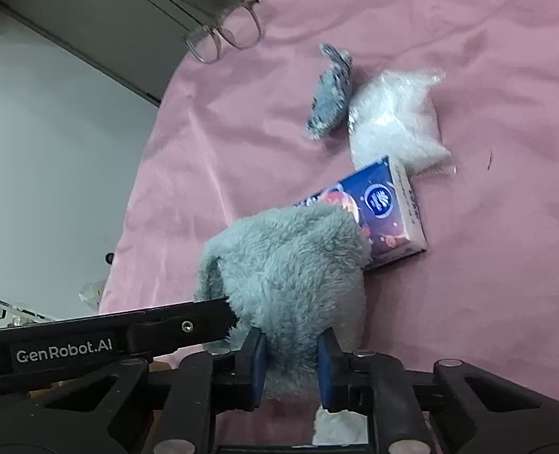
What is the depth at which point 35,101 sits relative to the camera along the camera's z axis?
3.933 feet

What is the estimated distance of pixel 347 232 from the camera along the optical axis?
14.8 cm

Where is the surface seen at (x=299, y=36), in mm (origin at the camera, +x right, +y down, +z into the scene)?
(17, -177, 343)

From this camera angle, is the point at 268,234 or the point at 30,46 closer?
the point at 268,234

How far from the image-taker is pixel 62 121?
1.278 m

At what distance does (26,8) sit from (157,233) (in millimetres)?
1326

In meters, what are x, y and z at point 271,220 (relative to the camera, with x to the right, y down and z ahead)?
(-0.003, -0.003, 0.153)

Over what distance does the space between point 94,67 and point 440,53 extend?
151.9cm

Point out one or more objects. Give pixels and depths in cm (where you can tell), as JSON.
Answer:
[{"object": "crumpled white wad", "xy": [338, 426]}, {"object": "small flat denim toy", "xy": [330, 91], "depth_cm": 24.5}, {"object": "tissue pack", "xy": [383, 211], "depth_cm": 19.7}]

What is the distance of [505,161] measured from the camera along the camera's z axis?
0.557 ft

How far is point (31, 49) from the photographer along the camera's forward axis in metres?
1.180

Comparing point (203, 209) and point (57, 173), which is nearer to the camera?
point (203, 209)

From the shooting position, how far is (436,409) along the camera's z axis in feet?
0.264

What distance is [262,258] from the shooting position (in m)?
0.149

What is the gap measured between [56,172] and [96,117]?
0.273 meters

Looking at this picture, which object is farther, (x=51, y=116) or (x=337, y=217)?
(x=51, y=116)

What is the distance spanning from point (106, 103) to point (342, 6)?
1352mm

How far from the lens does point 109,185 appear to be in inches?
55.51
